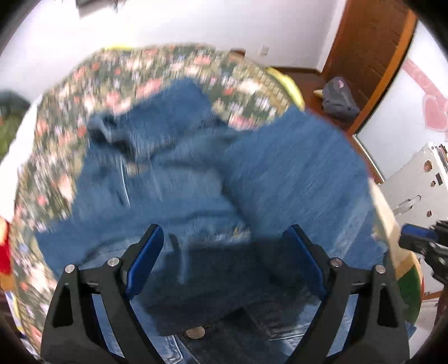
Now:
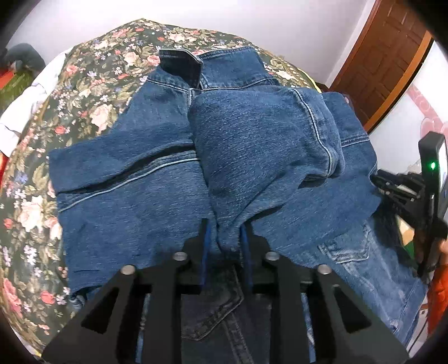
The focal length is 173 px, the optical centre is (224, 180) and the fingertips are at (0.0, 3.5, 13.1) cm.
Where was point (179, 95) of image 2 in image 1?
[114, 169]
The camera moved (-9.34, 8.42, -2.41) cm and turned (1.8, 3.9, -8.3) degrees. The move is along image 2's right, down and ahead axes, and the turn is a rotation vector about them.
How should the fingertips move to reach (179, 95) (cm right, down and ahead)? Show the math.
In image 1: (114, 169)
Lens distortion: too large to triangulate
Depth ≈ 20.5 cm
Right of the camera ≈ -6.0 cm
Down from the camera ≈ -11.3 cm
From the fingertips = (right, down, depth) − fingertips = (-6.0, -11.3, 20.5) − (0.0, 3.5, 13.1) = (-6.0, -14.8, 7.4) cm
Between the fingers? no
